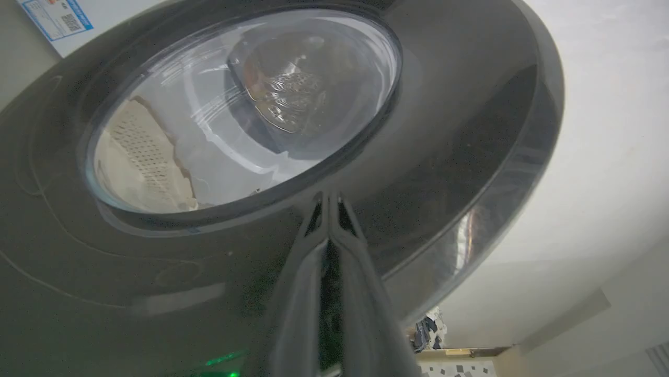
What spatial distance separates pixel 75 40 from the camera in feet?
1.543
